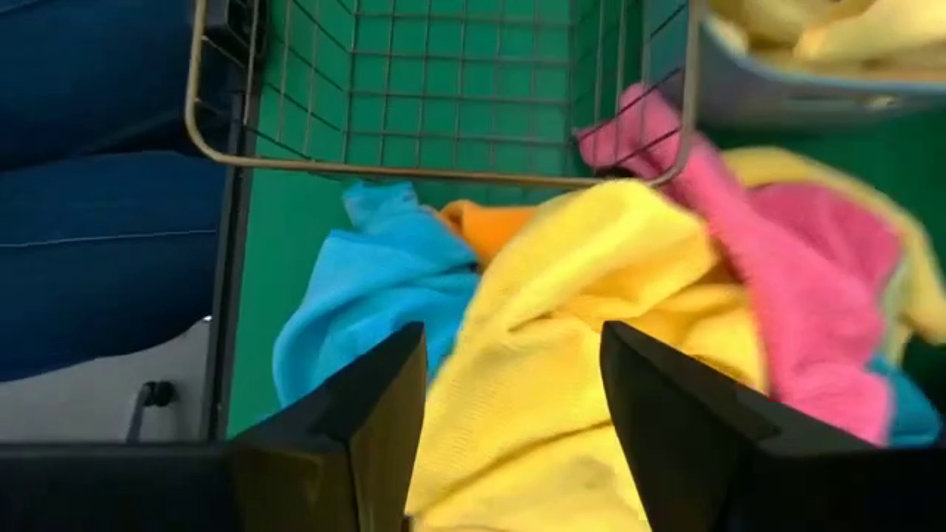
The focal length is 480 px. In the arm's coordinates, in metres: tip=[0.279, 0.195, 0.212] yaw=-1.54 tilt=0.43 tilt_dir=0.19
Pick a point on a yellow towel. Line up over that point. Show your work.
Yellow towel: at (612, 257)
Going straight down, the gripper lands at: (515, 327)
Offset right in the picture: about 0.037 m
Offset up in the picture: about 0.026 m
Picture right, in the arm's axes = (cos(yaw), sin(yaw)) = (cos(-1.54), sin(-1.54)) = (0.031, -1.000)
Picture up, in the arm's axes = (-sin(yaw), cos(yaw)) = (1.000, 0.031)
Move = offset right * picture right + offset up * picture up = 0.037 * (0.031, -1.000) + 0.026 * (1.000, 0.031) = (0.027, -0.036) m
Target = tip + move = (0.279, 0.195) + (0.027, -0.036) = (0.306, 0.159) m
Distance to move = sqrt(0.027^2 + (-0.036)^2) = 0.045 m
Lined up to begin with (within 0.02 m)? 0.045 >= 0.02, so no
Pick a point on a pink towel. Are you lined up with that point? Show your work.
Pink towel: at (813, 302)
Going straight down, the gripper lands at: (515, 327)
Offset right in the picture: about 0.135 m
Offset up in the picture: about 0.009 m
Picture right, in the arm's axes = (cos(yaw), sin(yaw)) = (cos(-1.54), sin(-1.54)) = (0.031, -1.000)
Picture up, in the arm's axes = (-sin(yaw), cos(yaw)) = (1.000, 0.031)
Move = offset right * picture right + offset up * picture up = 0.135 * (0.031, -1.000) + 0.009 * (1.000, 0.031) = (0.013, -0.135) m
Target = tip + move = (0.279, 0.195) + (0.013, -0.135) = (0.292, 0.060) m
Distance to move = sqrt(0.013^2 + (-0.135)^2) = 0.136 m
Lined up (within 0.02 m)? 0.136 >= 0.02, so no
